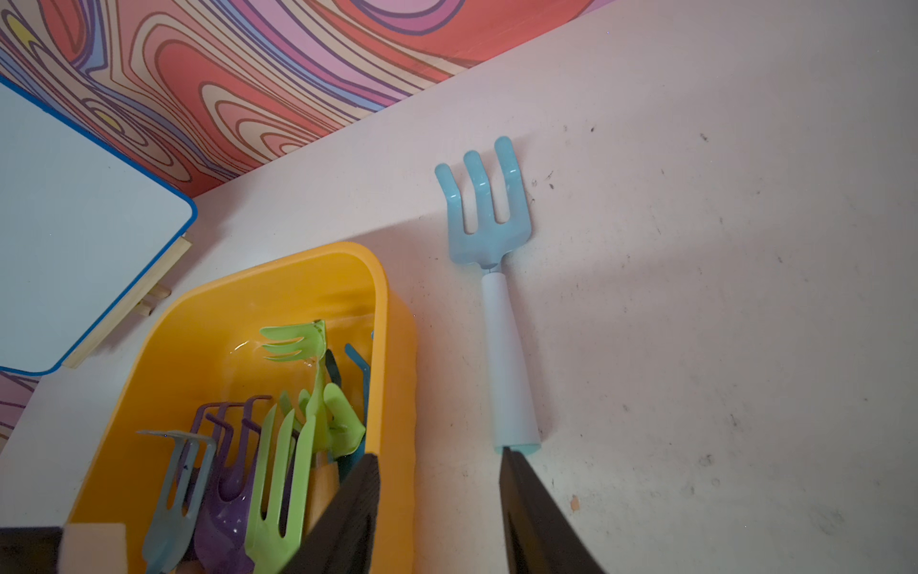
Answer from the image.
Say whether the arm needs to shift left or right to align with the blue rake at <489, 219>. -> right
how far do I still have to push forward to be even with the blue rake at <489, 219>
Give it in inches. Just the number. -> 7.3
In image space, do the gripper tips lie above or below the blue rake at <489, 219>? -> below
